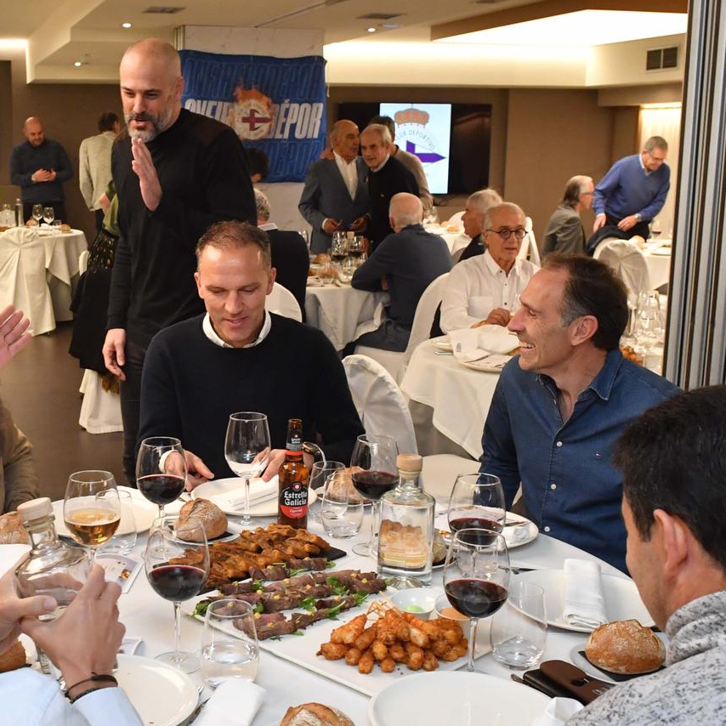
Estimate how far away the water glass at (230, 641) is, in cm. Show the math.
Edge pixels: (228, 596), (230, 677)
Physical size ~ 13.1 cm
Size in the image = sqrt((230 - 228)**2 + (677 - 596)**2) = 81 px
Focal length ~ 1080 px
Depth = focal length * physical size / size in the image = 1080 * 13.1 / 81 = 174.7 cm
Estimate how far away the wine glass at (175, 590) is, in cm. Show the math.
Edge pixels: (167, 520), (167, 664)
Physical size ~ 24.1 cm
Size in the image = 664 - 520 = 144 px
Depth = focal length * physical size / size in the image = 1080 * 24.1 / 144 = 180.8 cm
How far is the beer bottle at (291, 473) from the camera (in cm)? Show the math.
Edge pixels: (296, 418), (292, 526)
Physical size ~ 23.5 cm
Size in the image = sqrt((296 - 292)**2 + (526 - 418)**2) = 108 px
Depth = focal length * physical size / size in the image = 1080 * 23.5 / 108 = 235.0 cm
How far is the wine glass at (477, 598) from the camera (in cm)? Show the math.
Edge pixels: (483, 528), (469, 669)
Physical size ~ 22.7 cm
Size in the image = sqrt((483 - 469)**2 + (669 - 528)**2) = 142 px
Depth = focal length * physical size / size in the image = 1080 * 22.7 / 142 = 172.6 cm
